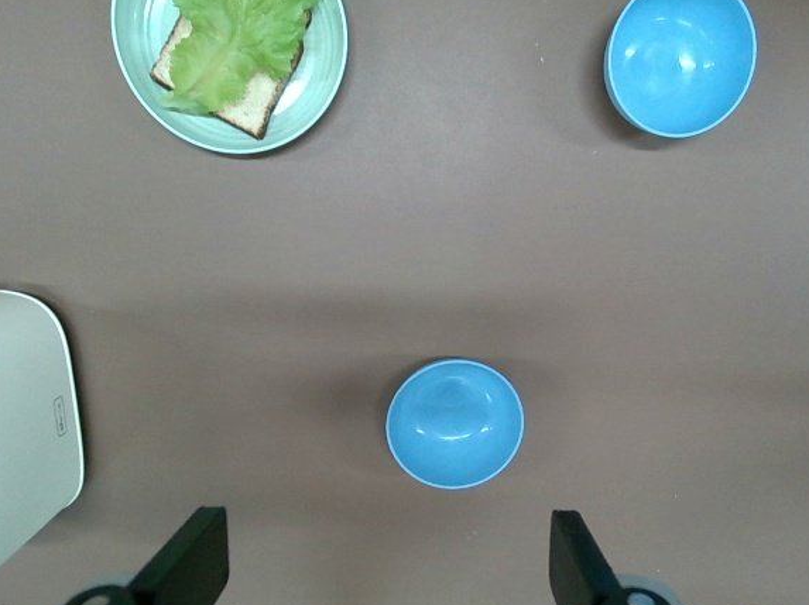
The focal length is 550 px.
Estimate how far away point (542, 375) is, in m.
0.579
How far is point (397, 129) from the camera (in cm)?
51.1
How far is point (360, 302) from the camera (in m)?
0.547
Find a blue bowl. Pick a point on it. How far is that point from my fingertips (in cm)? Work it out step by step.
Where the fingertips would meet: pixel (392, 521), depth ≈ 16.4 cm
Blue bowl: pixel (681, 55), depth ≈ 50.8 cm
Forward = object depth − fingertip depth = 50.8 − 16.4 = 34.4 cm
Right of the fingertips ≈ 24.9 cm
Down from the fingertips ≈ -30.5 cm
Straight-line distance = √(forward² + right² + down²) = √(34.4² + 24.9² + (-30.5)²) = 52.3 cm
